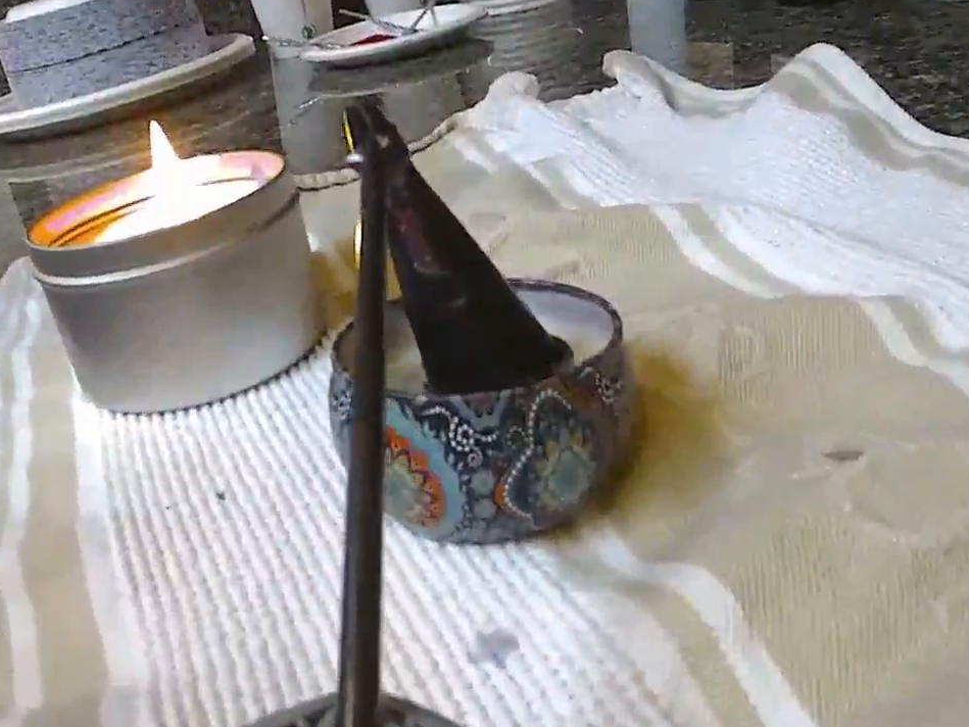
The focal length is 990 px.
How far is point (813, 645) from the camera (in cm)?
14.9
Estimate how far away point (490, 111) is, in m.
0.458
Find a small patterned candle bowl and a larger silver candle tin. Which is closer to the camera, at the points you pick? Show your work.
Small patterned candle bowl: at (483, 465), depth: about 17.8 cm
Larger silver candle tin: at (174, 317), depth: about 26.5 cm
Depths: 17.8 < 26.5
Closer to the camera: small patterned candle bowl
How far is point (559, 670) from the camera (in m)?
0.158
